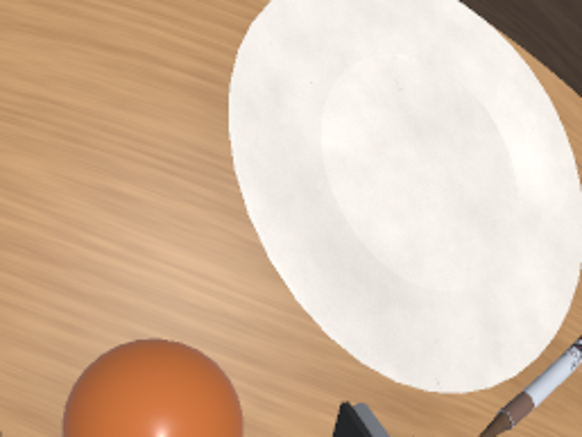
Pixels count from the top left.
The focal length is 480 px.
- Is the distance from the camera to the ball at pixel 152,429 greater than the distance to the plate at pixel 406,177? Format: JSON
- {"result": false}
- The spot at pixel 1,363 further away than the marker at pixel 540,388? Format: JSON
- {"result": false}
- quick q: the spot at pixel 537,349 under 60 cm from the cam? Format: JSON
- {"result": true}
- I want to know how far the spot at pixel 474,189 is from the camera. In cm, please. Format: JSON
- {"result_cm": 26.7}
